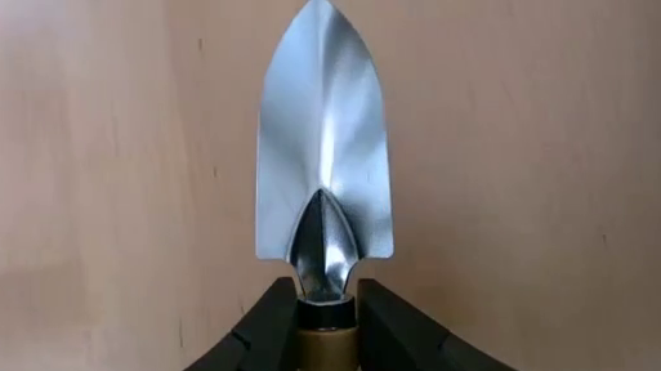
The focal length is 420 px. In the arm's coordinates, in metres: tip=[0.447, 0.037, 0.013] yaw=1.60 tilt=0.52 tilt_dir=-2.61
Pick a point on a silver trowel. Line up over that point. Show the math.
Silver trowel: pixel (321, 152)
Spot straight below the gripper: (331, 299)
Error right in the image ~ 0.000 m
Error up in the image ~ 0.036 m
Image right, in the arm's axes = (cos(yaw), sin(yaw)) = (cos(1.60), sin(1.60)) = (-0.029, 1.000)
Image up, in the arm's axes = (-sin(yaw), cos(yaw)) = (-1.000, -0.029)
Move = error right * image right + error up * image up = 0.000 * (-0.029, 1.000) + 0.036 * (-1.000, -0.029) = (-0.036, -0.001) m
New position = tip + move = (0.447, 0.037) + (-0.036, -0.001) = (0.411, 0.036) m
Length of the move = sqrt((-0.036)**2 + (-0.001)**2) = 0.036 m
Lined up before moving (within 0.02 m)? 0.036 >= 0.02, so no
